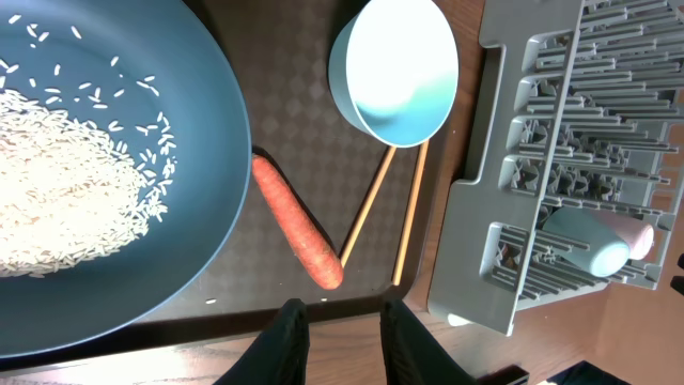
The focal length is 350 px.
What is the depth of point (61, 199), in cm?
19.5
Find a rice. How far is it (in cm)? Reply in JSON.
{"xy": [72, 183], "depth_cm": 19.8}
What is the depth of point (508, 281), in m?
0.350
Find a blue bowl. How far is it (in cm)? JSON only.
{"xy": [65, 308], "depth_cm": 19.0}
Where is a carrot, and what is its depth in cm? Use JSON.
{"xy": [310, 246], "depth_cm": 27.8}
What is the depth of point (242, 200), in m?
0.214
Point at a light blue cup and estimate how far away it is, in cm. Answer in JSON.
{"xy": [392, 71], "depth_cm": 31.6}
